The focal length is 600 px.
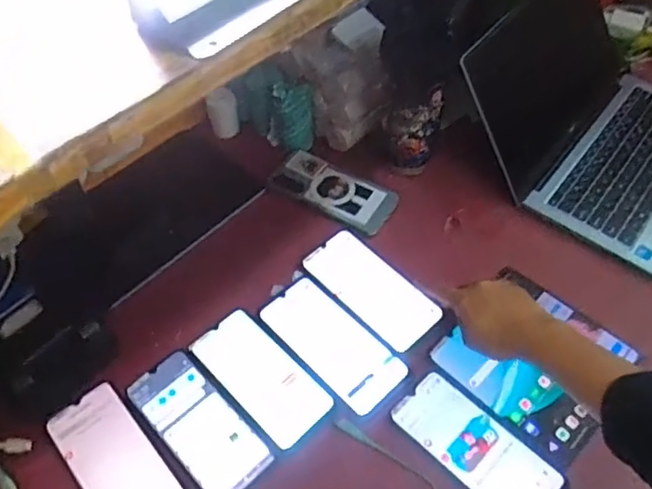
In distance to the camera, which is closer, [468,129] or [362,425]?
[362,425]

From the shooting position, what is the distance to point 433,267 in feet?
2.395

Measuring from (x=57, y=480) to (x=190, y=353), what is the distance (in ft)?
0.549

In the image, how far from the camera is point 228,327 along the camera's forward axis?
2.147 ft

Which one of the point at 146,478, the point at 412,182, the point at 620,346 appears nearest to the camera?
the point at 146,478

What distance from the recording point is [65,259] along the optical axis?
2.336 feet

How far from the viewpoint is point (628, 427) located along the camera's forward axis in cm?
43.9

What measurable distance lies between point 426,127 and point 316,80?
158mm

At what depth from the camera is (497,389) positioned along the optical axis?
0.609 metres

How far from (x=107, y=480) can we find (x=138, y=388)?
9.2cm

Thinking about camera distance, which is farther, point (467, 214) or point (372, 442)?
point (467, 214)

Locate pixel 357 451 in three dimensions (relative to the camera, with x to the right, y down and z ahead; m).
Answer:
(0.030, 0.198, 0.574)

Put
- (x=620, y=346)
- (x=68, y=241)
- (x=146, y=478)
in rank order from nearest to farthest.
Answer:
1. (x=146, y=478)
2. (x=620, y=346)
3. (x=68, y=241)

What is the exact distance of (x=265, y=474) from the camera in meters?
0.563

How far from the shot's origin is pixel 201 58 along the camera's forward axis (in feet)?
0.849

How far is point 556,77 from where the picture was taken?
33.90 inches

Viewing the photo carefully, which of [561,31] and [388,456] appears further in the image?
[561,31]

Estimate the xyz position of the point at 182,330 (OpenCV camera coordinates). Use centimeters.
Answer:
(-16.0, 9.6, 67.2)

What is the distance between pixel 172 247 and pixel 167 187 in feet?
0.274

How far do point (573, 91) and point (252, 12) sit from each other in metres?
0.713

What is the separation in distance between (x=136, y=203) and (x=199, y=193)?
9.7cm

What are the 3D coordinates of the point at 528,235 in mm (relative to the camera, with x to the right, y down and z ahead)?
(252, -11, 747)

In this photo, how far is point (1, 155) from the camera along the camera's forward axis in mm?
226
